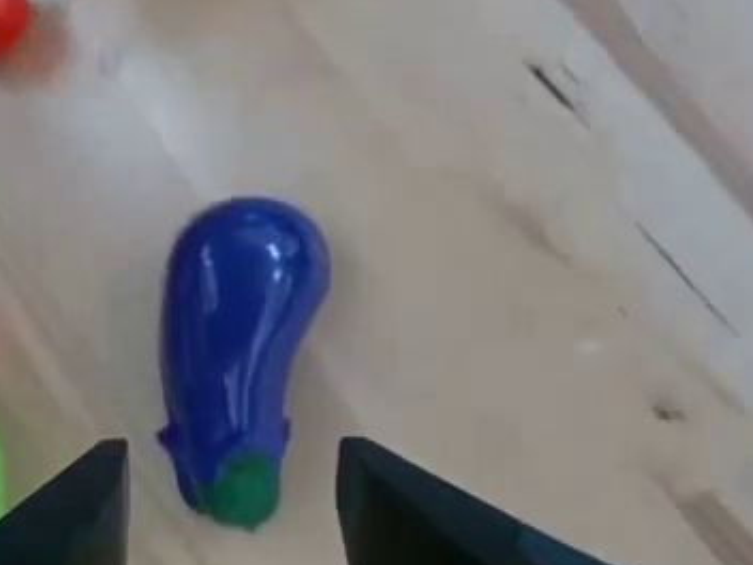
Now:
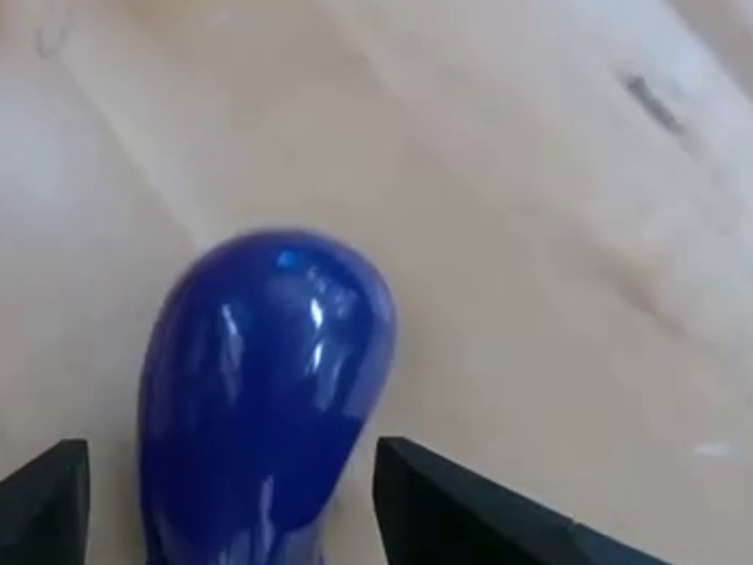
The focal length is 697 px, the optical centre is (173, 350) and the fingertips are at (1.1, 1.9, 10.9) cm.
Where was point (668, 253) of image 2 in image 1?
[558, 200]
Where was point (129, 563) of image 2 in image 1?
[156, 423]
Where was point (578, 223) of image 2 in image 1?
[491, 180]
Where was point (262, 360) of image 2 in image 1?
[233, 284]
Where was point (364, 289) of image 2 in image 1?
[303, 238]
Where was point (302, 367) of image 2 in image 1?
[261, 288]
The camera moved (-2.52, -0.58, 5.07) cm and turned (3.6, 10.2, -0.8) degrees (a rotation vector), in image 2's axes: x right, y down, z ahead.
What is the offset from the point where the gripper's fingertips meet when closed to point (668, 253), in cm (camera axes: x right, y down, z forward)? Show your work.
Same point in image 1: (558, 200)
Lens distortion: small
Corrected for the turn = (558, 200) rotated by (-3.6, -10.2, 0.8) degrees = (408, 259)
Shift in x = 408 − 668 = -260 px
Pixels from centre = 408 − 173 = 235 px
Depth = (focal length × move right − pixels from centre × move ahead) / shift = (697 × (-2.52) − 235 × 5.07) / (-260) = (-1756.44 − 1191.45) / (-260) = -2947.89 / (-260) = 11.3 cm
Right of the camera = (x − centre x) × depth / focal length = (668 − 173) × 11.3 / 697 = 8.0 cm
Down from the camera = (y − centre y) × depth / focal length = (253 − 350) × 11.3 / 697 = -1.6 cm
Offset = (right, down, depth) − fingertips = (8.0, -1.6, 11.3) − (1.1, 1.9, 10.9) = (6.9, -3.5, 0.4) cm
Between the fingers? no
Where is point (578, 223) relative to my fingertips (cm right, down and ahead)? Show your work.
Same point in image 1: (491, 180)
Lens distortion: small
Corrected for the turn = (491, 180) rotated by (-3.6, -10.2, 0.8) degrees = (350, 238)
Shift in x = 350 − 578 = -228 px
Pixels from centre = 350 − 173 = 177 px
Depth = (focal length × move right − pixels from centre × move ahead) / shift = (697 × (-2.52) − 177 × 5.07) / (-228) = (-1756.44 − 897.39) / (-228) = -2653.83 / (-228) = 11.6 cm
Right of the camera = (x − centre x) × depth / focal length = (578 − 173) × 11.6 / 697 = 6.7 cm
Down from the camera = (y − centre y) × depth / focal length = (223 − 350) × 11.6 / 697 = -2.1 cm
Offset = (right, down, depth) − fingertips = (6.7, -2.1, 11.6) − (1.1, 1.9, 10.9) = (5.6, -4.0, 0.7) cm
Between the fingers? no
